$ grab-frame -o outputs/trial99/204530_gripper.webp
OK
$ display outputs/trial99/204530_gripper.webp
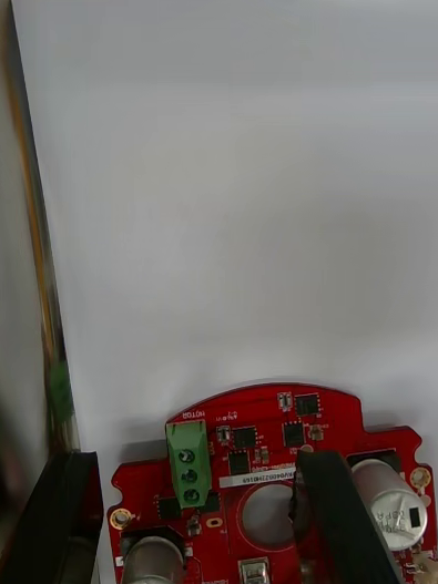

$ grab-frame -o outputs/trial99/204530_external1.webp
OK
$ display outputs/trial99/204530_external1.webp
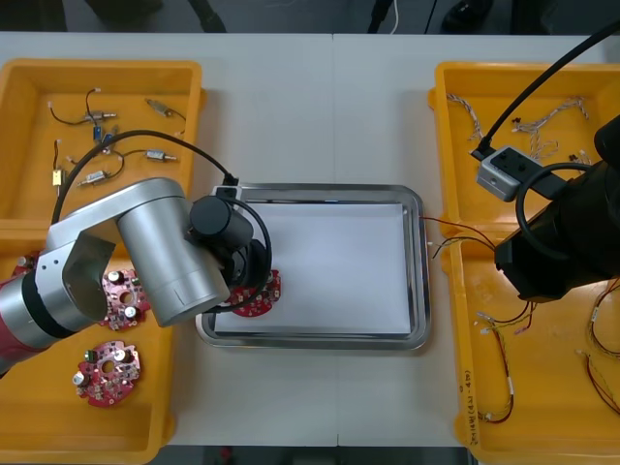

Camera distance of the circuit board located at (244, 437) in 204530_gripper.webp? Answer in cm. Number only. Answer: 12.1
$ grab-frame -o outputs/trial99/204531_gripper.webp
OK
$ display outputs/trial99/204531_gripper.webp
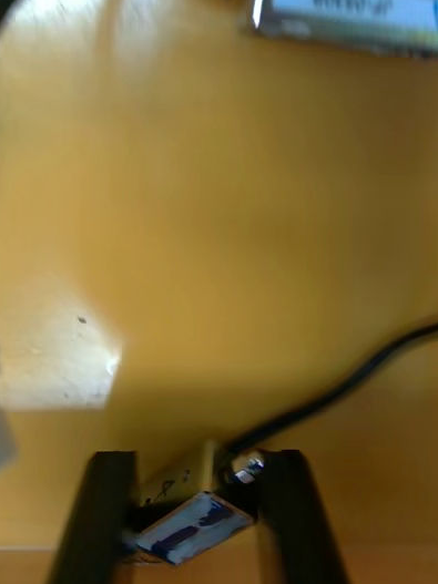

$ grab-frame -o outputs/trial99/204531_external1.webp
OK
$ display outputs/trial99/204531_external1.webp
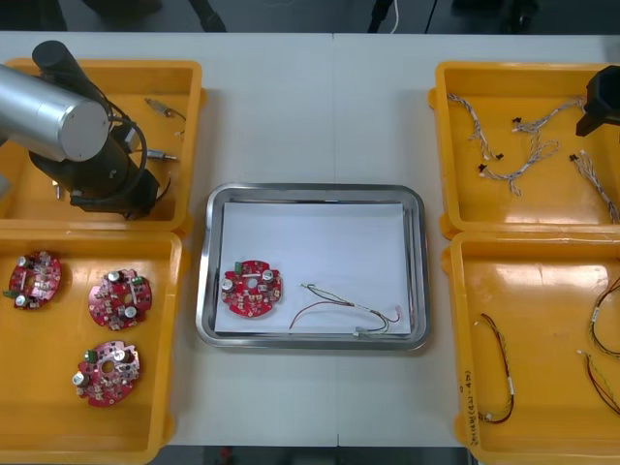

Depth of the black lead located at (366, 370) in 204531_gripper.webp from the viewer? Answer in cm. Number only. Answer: 9.8
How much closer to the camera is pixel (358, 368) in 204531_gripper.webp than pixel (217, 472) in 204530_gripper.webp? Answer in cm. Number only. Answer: 2.4
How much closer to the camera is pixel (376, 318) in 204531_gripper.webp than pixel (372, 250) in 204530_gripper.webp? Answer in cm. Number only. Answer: 2.3
